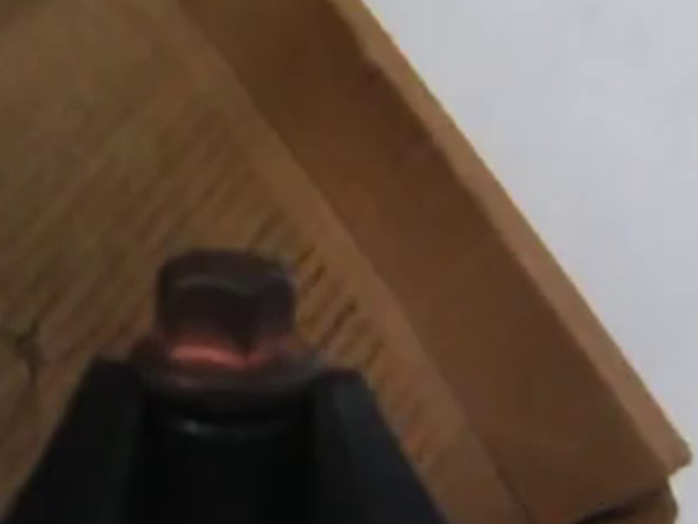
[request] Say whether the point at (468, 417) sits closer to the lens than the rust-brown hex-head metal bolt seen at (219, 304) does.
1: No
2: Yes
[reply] 1
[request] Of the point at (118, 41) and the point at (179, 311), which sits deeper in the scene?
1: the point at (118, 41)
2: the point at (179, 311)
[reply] 1
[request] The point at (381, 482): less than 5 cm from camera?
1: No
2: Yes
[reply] 1
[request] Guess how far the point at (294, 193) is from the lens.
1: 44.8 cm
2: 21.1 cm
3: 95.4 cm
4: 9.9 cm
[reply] 2
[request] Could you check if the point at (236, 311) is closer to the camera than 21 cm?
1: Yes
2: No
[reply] 1
